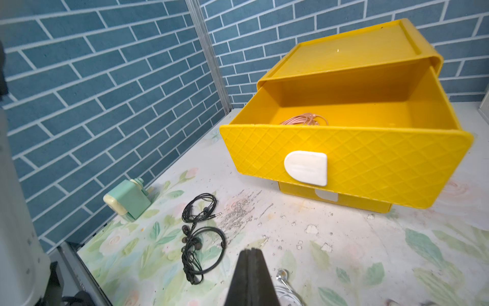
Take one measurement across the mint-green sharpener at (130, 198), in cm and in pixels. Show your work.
True size: about 8.8 cm
Opposite edges: (118, 185), (143, 212)
Size in pixels = sqrt((143 - 118)^2 + (212 - 185)^2) = 37 px
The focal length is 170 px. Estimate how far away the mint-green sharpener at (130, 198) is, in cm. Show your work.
Distance from the camera = focal length * true size / size in pixels = 170 * 8.8 / 37 = 40.4 cm
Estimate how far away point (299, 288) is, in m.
0.24
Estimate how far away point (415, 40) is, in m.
0.20
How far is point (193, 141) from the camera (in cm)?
75.4
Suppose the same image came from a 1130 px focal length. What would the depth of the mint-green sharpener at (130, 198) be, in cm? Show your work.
Distance from the camera = focal length * true size / size in pixels = 1130 * 8.8 / 37 = 268.8 cm
